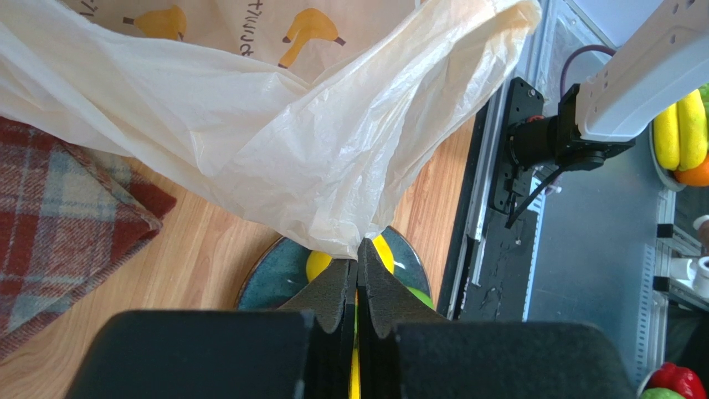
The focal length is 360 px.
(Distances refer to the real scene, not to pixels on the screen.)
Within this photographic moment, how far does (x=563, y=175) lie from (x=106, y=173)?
595 millimetres

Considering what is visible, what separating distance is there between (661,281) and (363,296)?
2.852 feet

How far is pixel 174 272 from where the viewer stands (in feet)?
0.94

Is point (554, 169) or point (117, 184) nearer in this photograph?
point (117, 184)

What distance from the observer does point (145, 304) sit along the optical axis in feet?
0.91

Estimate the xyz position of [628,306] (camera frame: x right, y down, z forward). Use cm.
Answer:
(49.5, 19.0, 65.5)

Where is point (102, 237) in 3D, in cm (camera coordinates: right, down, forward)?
(-16.7, 2.2, 23.1)

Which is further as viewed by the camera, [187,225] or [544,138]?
[544,138]

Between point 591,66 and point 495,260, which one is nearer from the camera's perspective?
point 495,260

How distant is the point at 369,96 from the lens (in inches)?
4.37

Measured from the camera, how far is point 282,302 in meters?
0.32

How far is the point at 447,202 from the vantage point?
44.3 centimetres

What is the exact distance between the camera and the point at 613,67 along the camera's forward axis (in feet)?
0.99

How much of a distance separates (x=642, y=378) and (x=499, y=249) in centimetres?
46.7

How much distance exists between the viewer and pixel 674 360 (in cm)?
73.5

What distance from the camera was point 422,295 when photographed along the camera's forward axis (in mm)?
359

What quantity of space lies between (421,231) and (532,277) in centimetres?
21.1
